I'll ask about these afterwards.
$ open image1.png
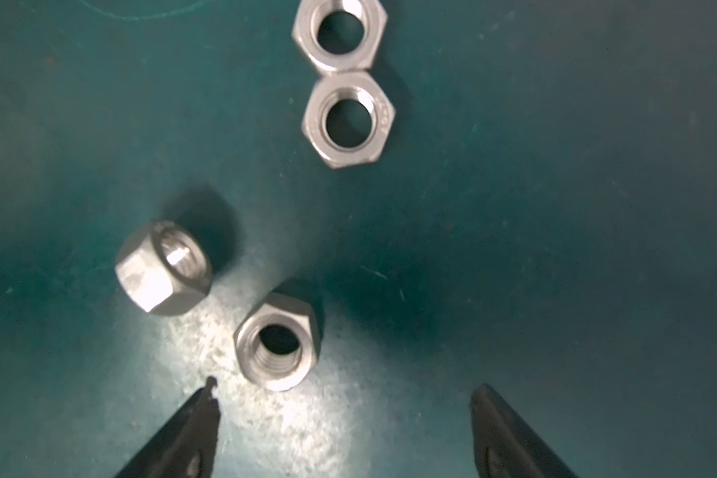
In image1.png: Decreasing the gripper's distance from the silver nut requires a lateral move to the left.
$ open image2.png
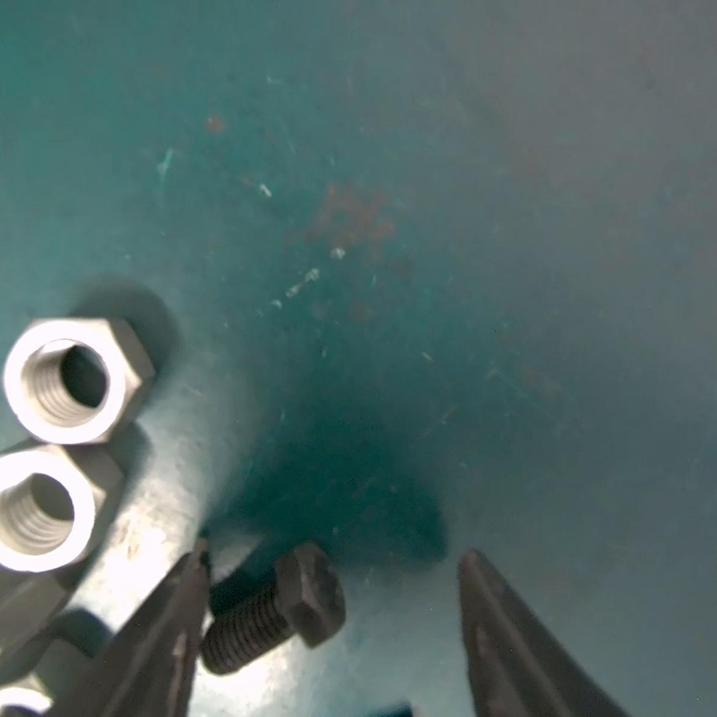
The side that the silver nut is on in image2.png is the left.
